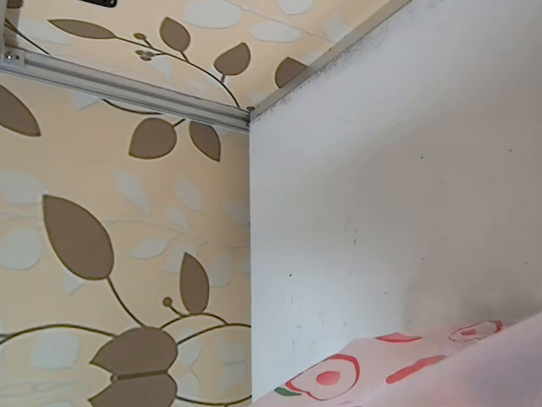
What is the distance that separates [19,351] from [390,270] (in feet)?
1.908

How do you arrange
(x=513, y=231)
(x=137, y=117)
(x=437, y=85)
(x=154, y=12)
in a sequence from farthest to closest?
(x=137, y=117) → (x=154, y=12) → (x=437, y=85) → (x=513, y=231)

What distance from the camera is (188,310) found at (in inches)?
34.62

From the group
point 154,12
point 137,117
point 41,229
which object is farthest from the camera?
point 137,117

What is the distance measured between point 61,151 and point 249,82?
1.107 feet

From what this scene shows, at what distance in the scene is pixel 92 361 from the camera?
0.789 meters

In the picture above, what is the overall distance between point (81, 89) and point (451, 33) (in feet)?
2.131

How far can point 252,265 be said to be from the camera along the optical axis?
34.15 inches

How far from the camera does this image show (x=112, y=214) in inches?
33.59

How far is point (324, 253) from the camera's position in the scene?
67.0cm

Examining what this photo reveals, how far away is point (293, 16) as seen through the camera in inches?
26.45

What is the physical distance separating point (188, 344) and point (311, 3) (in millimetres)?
600

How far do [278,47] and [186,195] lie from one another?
334 mm

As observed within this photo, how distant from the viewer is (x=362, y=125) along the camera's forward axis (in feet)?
2.043

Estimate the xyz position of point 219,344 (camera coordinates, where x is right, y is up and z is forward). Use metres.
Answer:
(-0.093, -0.263, 0.894)

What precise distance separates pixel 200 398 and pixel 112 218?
0.350 m

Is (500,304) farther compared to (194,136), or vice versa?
(194,136)

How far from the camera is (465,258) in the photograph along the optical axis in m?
0.443

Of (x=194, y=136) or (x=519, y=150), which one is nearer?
(x=519, y=150)

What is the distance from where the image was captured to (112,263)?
0.835 metres

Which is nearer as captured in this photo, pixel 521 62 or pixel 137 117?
pixel 521 62

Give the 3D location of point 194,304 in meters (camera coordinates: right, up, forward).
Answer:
(-0.138, -0.185, 0.887)

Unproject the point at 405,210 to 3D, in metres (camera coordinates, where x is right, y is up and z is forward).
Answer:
(0.170, -0.009, 0.530)
